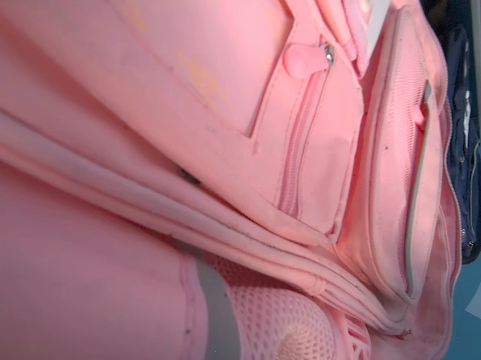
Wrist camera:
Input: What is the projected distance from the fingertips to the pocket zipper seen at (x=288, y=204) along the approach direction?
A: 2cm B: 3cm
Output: B
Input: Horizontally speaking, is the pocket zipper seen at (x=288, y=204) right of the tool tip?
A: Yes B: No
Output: A
